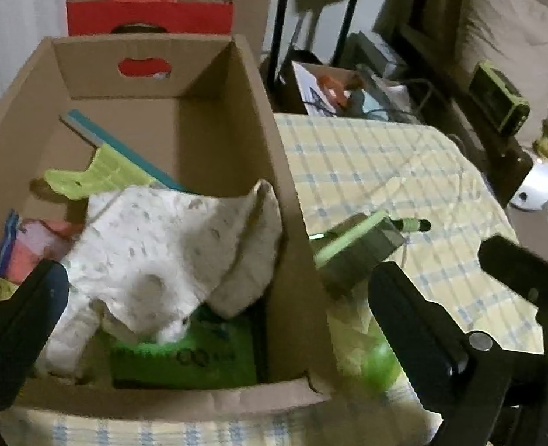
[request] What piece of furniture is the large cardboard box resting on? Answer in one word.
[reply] Table
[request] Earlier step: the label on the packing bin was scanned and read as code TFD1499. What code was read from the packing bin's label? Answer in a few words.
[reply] Code TFD1499
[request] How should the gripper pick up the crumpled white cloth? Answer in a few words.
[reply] Pinch a raised fold gently
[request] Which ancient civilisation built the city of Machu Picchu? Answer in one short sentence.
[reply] The Inca built Machu Picchu.
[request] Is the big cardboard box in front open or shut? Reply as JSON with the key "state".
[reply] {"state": "open"}
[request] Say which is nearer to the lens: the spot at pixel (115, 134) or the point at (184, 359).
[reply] the point at (184, 359)
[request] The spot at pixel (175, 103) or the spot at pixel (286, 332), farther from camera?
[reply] the spot at pixel (175, 103)
